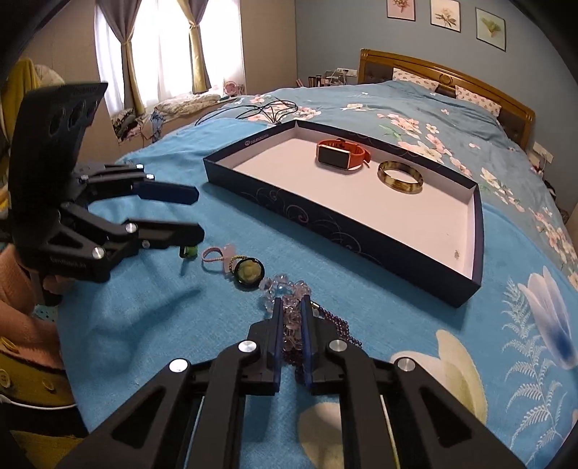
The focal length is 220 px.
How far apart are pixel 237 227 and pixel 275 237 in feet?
0.125

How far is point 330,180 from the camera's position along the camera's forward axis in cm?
24.5

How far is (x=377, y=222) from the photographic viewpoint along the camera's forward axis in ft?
0.644

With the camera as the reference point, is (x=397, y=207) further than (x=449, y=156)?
No

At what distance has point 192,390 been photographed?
62mm

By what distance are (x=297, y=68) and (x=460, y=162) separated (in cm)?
271.1

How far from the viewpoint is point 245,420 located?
0.314 ft

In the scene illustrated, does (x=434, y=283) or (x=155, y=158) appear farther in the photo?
(x=155, y=158)

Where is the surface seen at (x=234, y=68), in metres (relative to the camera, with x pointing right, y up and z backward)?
(-0.618, 2.042, -1.809)

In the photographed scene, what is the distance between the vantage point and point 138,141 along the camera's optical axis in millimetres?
1469

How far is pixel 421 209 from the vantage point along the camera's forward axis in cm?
21.0

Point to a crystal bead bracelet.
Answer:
(285, 285)

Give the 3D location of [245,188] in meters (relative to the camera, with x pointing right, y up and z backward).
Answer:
(-0.045, 0.062, -0.214)

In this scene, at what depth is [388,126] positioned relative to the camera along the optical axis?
504mm

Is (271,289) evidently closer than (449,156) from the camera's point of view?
Yes

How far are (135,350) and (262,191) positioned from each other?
172mm

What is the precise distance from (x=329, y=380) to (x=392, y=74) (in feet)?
7.792

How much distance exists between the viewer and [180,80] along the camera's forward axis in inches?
66.29
